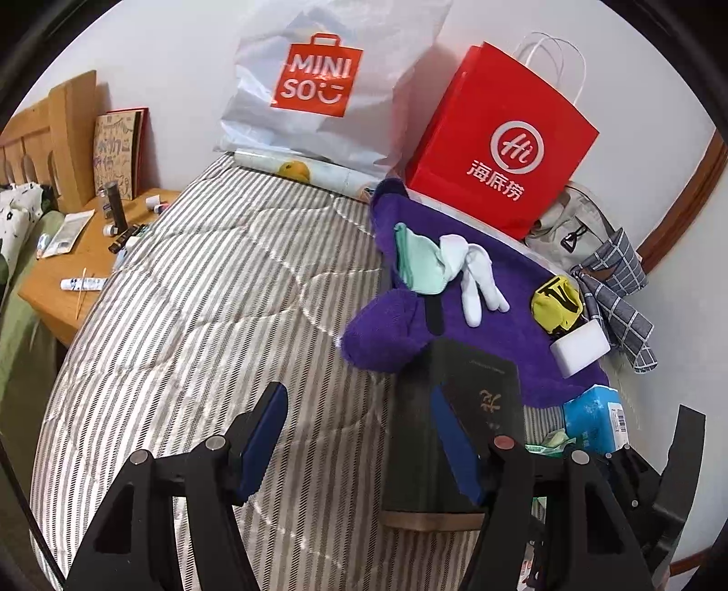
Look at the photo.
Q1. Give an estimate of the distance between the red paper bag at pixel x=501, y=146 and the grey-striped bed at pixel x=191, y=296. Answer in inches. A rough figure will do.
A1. Approximately 16 in.

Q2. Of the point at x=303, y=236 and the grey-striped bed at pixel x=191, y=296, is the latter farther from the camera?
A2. No.

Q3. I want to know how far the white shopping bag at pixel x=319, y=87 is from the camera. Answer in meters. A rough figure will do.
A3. About 0.23 m.

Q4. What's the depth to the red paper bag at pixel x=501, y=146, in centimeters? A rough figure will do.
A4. The depth is 30 cm.

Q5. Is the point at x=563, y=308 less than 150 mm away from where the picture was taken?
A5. No.

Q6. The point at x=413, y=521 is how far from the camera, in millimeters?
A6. Roughly 111 mm from the viewpoint.

